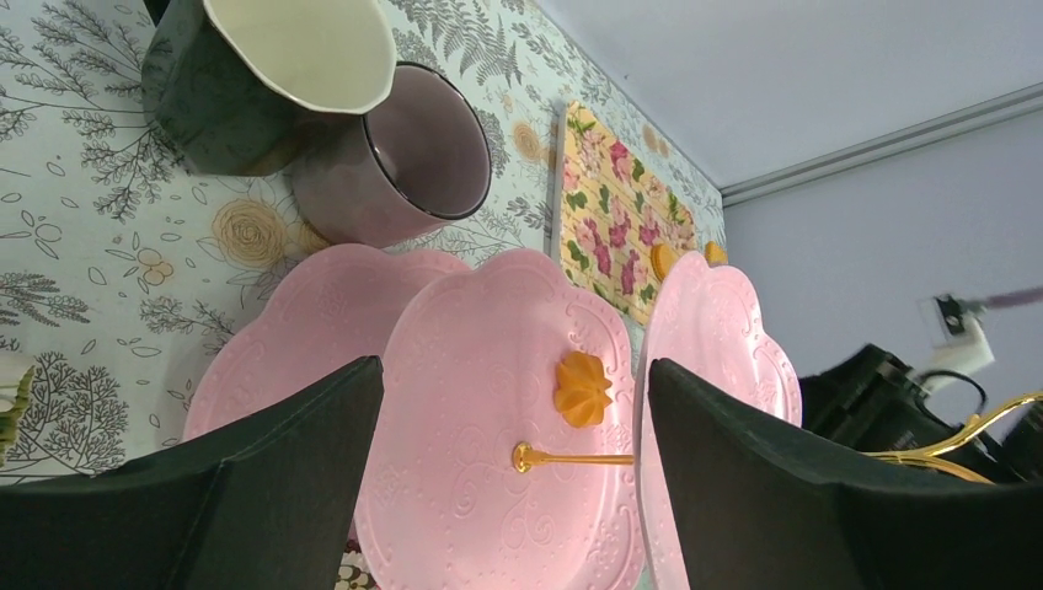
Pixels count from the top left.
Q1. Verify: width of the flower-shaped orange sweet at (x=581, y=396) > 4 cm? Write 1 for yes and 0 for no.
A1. 0

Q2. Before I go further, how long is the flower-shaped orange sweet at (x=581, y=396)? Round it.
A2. 4 cm

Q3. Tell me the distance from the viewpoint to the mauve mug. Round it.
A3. 26 cm

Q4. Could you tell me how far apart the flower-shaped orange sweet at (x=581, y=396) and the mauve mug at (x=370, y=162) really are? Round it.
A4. 16 cm

